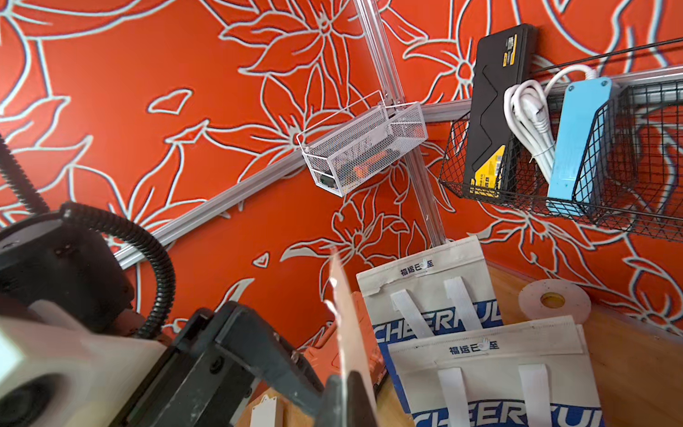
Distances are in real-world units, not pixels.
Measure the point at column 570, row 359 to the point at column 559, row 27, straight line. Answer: about 414 millimeters
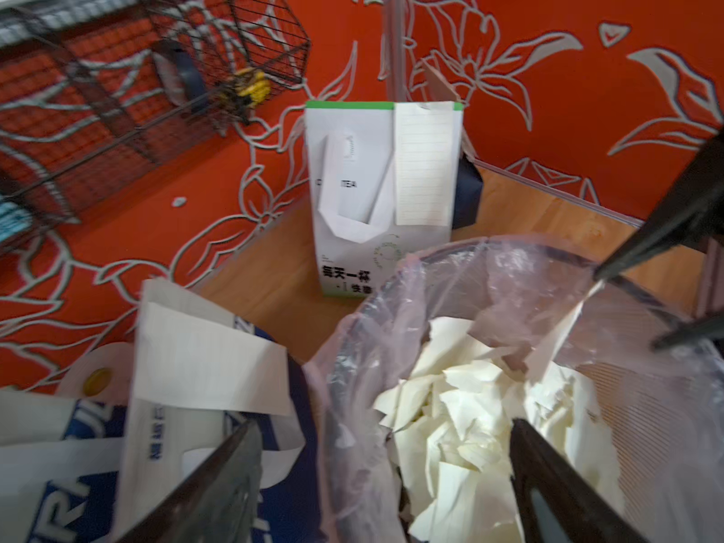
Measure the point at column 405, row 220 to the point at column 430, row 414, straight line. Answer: about 222 millimeters
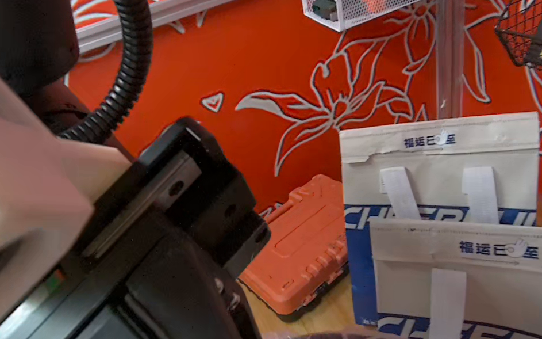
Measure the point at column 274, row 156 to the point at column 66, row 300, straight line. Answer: about 695 millimeters
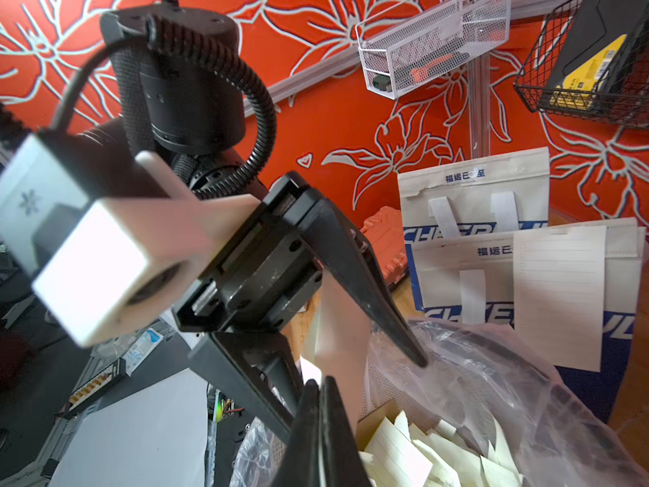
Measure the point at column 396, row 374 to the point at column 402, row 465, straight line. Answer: about 76 millimeters
